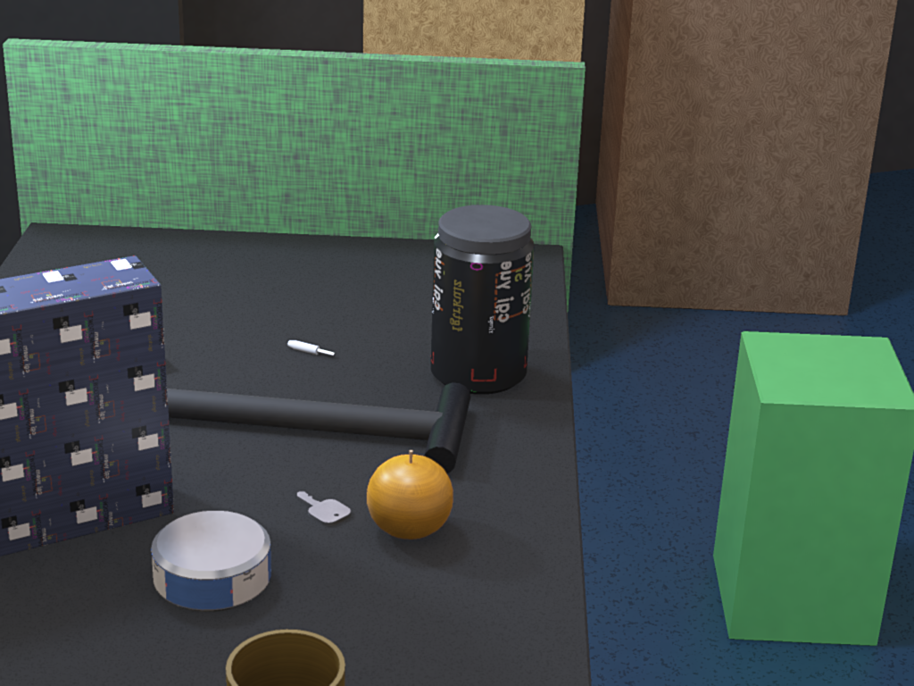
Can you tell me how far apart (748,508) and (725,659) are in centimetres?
25.7

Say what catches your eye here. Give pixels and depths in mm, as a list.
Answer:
- can [211,561]: 1133 mm
- key [325,510]: 1252 mm

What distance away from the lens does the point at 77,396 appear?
1.163 meters

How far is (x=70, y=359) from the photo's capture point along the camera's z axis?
114.8 cm

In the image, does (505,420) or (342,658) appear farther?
(505,420)

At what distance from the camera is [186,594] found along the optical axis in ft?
3.702

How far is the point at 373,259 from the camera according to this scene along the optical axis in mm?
1689

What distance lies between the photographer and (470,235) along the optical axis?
4.499 ft

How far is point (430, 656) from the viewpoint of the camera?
1.102 meters

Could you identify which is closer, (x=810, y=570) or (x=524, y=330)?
(x=524, y=330)

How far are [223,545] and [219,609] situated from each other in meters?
0.047

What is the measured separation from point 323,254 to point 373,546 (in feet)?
1.789

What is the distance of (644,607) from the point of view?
2647 millimetres

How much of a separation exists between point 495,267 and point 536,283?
0.280 meters

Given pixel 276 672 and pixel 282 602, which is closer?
pixel 276 672

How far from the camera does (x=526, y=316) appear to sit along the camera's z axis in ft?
4.657

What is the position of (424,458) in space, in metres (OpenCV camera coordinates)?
(-0.025, 0.088, 1.220)

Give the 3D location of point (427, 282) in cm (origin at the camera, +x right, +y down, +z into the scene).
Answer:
(-3.1, -6.2, 164.1)
